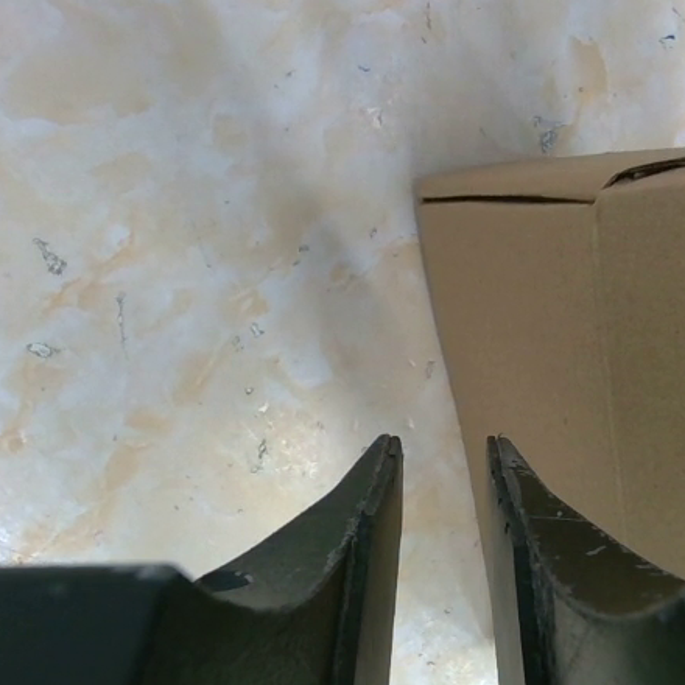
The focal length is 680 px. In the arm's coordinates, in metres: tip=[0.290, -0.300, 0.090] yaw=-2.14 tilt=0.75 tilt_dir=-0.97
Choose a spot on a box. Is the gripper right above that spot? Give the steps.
Box: at (657, 281)
Spot straight below the gripper: (362, 384)
Offset right in the picture: about 0.036 m
Offset up in the picture: about 0.040 m
Picture right, in the arm's axes = (cos(yaw), sin(yaw)) = (cos(-2.14), sin(-2.14)) = (-0.539, -0.842)
Picture up, in the arm's axes = (-sin(yaw), cos(yaw)) = (0.842, -0.539)
Move = offset right * picture right + offset up * picture up = 0.036 * (-0.539, -0.842) + 0.040 * (0.842, -0.539) = (0.014, -0.052) m
New position = tip + move = (0.290, -0.300) + (0.014, -0.052) = (0.304, -0.352) m
Distance to move = sqrt(0.014^2 + (-0.052)^2) = 0.054 m
Lined up (within 0.02 m)? 0.054 >= 0.02, so no
